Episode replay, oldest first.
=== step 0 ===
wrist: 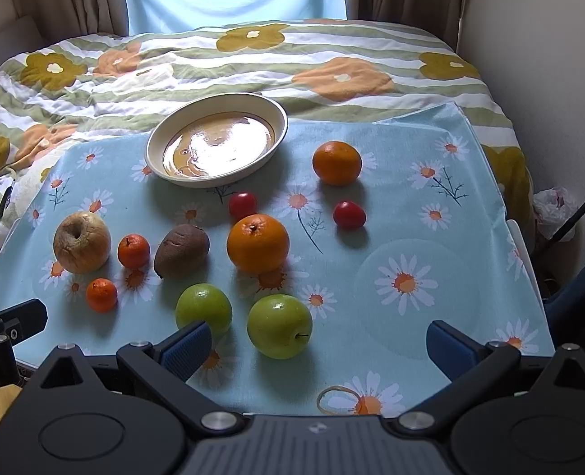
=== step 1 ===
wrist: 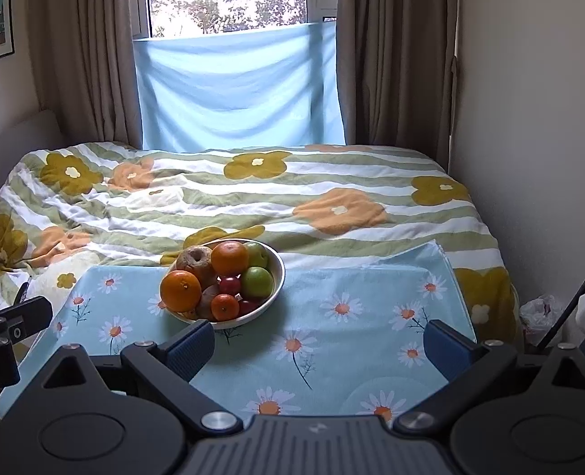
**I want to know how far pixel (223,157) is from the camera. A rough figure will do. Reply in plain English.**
About 141 cm.

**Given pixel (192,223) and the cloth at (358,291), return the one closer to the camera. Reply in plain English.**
The cloth at (358,291) is closer.

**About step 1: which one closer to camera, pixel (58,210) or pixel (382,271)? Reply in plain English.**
Pixel (382,271) is closer.

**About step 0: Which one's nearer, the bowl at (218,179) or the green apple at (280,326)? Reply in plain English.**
It's the green apple.

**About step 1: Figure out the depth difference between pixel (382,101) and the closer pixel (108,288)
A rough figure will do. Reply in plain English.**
Around 92 cm deeper.

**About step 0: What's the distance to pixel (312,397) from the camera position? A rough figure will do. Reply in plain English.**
I'd say 26 cm.

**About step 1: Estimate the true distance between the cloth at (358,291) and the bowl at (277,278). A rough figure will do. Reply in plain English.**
Roughly 13 cm.

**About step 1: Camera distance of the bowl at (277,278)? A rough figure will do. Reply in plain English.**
Looks like 52 cm.

